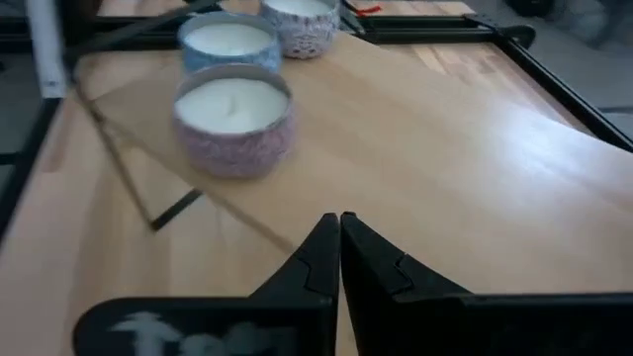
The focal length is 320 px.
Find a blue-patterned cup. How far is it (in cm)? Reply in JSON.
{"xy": [199, 58], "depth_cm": 18.0}
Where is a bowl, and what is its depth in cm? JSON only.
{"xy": [240, 154], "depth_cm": 14.8}
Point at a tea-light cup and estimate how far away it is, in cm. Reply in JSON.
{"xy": [233, 118], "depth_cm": 15.2}
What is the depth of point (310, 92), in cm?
22.3
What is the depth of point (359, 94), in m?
0.23
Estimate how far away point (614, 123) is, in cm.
46.0
